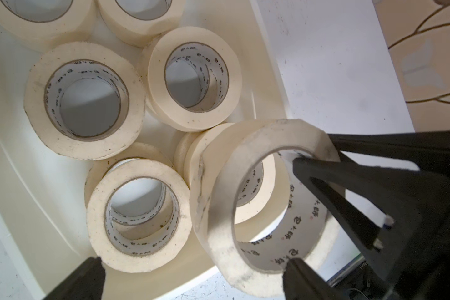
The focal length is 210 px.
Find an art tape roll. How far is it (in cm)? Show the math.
Position in the image: (73, 62)
Opposite edges: (75, 158), (94, 44)
Apparent span = √((94 - 75)² + (158 - 44)²) = 116 px
True span ≈ 11.4 cm
Depth = focal length · true span / apparent span = 210 · 11.4 / 116 = 20.6 cm
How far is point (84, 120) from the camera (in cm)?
28.1
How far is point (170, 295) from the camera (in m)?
0.218
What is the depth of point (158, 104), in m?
0.237
